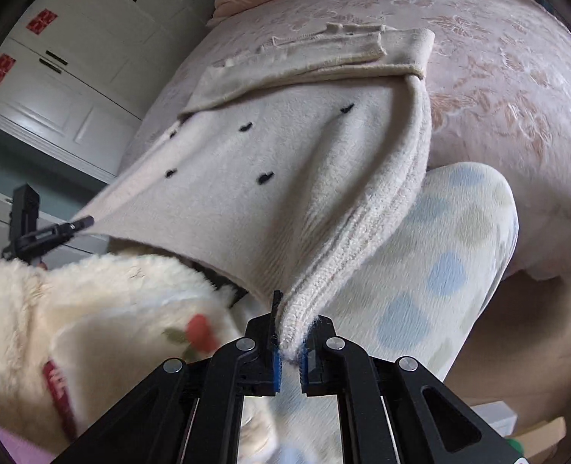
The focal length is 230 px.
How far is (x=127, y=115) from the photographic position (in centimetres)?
110.8

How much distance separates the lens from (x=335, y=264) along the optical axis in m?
0.110

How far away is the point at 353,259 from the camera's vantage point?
0.113 m

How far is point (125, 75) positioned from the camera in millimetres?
990

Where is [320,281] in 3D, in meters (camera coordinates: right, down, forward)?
(0.016, 0.022, 0.105)

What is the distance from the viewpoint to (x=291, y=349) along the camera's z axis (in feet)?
0.277

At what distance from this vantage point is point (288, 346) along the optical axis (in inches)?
3.33

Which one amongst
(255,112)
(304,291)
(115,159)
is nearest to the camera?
(304,291)

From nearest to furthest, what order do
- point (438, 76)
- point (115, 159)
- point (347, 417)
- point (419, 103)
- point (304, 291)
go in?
point (347, 417) → point (304, 291) → point (419, 103) → point (438, 76) → point (115, 159)

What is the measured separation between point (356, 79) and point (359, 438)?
13.24 inches

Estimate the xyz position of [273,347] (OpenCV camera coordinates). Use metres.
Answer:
(-0.005, 0.043, 0.080)

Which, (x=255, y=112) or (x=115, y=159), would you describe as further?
(x=115, y=159)

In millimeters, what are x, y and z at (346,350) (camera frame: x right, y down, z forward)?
(21, 41, 73)

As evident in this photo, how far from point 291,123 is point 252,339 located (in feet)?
0.844

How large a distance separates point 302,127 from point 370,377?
256 millimetres

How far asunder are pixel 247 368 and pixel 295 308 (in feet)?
0.107

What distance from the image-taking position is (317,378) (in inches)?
2.59

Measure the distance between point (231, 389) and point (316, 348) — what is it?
36mm

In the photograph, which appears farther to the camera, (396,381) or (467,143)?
(467,143)

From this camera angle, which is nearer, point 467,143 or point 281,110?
point 467,143

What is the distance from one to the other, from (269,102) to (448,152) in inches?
9.84

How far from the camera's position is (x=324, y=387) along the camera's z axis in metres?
0.064

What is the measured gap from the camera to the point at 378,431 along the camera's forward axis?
0.125 ft
